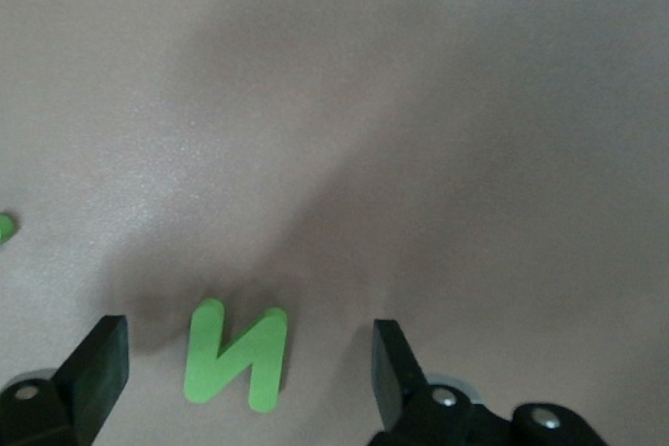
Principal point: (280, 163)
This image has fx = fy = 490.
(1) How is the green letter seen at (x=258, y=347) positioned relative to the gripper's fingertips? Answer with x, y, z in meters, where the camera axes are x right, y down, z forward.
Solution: [0.003, -0.005, -0.012]
